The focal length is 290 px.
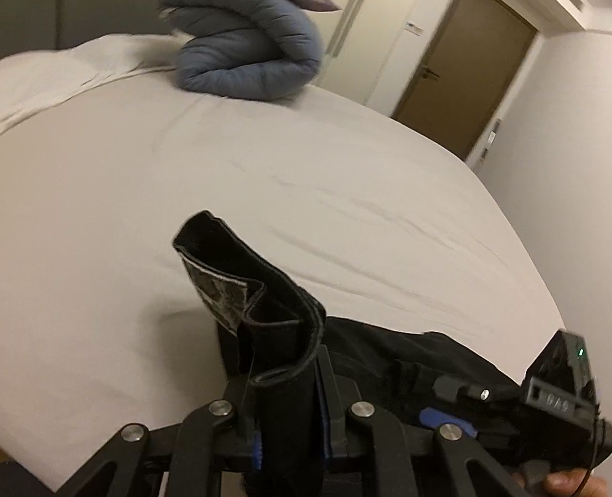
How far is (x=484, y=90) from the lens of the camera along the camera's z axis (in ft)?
7.517

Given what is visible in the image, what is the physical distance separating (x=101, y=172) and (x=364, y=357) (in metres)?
0.429

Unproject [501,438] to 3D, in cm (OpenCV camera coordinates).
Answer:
(16.9, 15.3, 16.4)

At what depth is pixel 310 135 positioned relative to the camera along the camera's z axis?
715 millimetres

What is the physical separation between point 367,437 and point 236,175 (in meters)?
0.437

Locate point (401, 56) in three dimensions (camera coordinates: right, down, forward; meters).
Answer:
(0.924, -1.839, 2.236)

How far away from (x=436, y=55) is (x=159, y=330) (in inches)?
123.16

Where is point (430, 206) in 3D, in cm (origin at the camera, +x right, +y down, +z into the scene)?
(30.0, -10.6, 65.7)

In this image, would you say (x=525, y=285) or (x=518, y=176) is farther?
(x=518, y=176)

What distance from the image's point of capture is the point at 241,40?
0.747 metres

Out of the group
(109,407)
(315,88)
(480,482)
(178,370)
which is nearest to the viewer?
(480,482)

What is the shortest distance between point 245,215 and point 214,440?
33.8 centimetres

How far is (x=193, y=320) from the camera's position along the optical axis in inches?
9.51

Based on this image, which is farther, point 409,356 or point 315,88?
point 315,88

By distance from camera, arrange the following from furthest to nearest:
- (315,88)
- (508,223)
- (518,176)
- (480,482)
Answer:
(518,176)
(315,88)
(508,223)
(480,482)

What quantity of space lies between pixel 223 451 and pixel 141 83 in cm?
101.9

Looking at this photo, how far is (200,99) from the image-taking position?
706 millimetres

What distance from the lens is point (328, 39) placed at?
2054 millimetres

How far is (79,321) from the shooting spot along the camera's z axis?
19.3cm

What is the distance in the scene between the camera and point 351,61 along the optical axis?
2.168 meters

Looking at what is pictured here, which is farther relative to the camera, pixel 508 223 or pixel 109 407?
pixel 508 223

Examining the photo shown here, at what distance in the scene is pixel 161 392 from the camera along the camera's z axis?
0.601ft

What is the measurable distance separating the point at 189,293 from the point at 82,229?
16.1 cm
